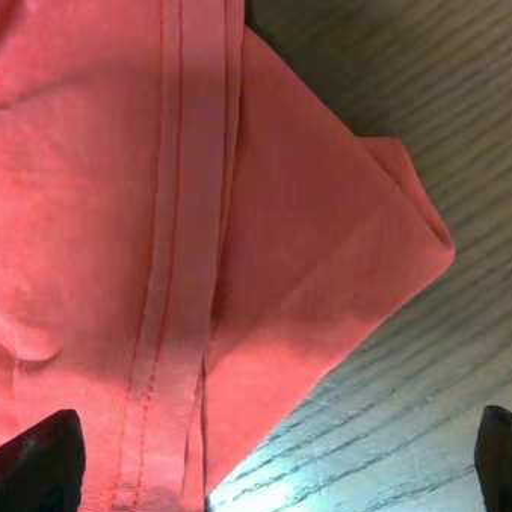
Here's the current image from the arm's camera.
Prompt: Say how far the tool tip is from the cloth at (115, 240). Round it. Reply in plain English.
Response: About 3 inches from the cloth.

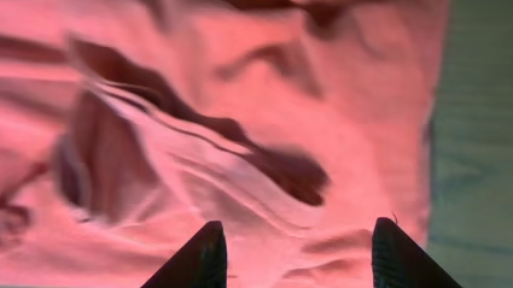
Prompt: Say how far the tool tip is from the cloth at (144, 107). Round it. Reply in plain English.
Response: About 5 inches from the cloth.

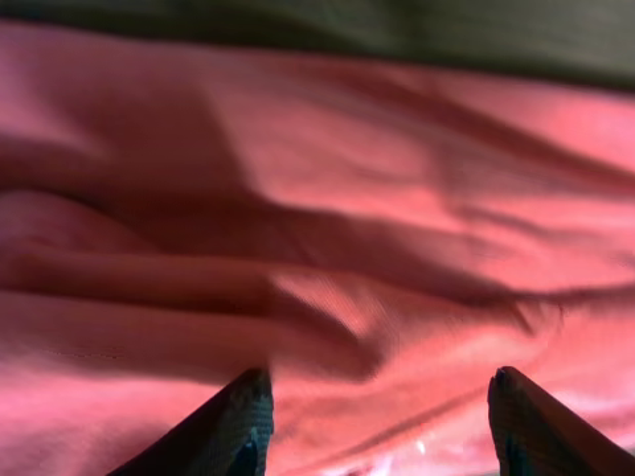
Prompt: Say how far the tool tip is from the cloth at (380, 229). Round it. Reply in plain English.
Response: About 2 inches from the cloth at (380, 229).

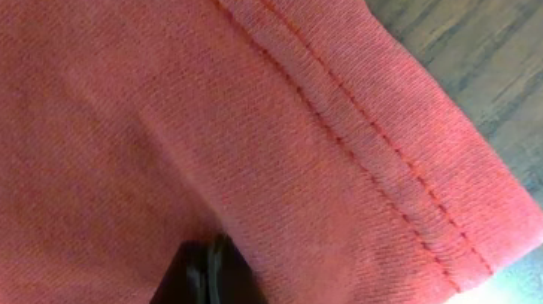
Prompt: Say how far the tool tip is from the cloth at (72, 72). Round it. Reply in plain English.
Response: About 2 inches from the cloth.

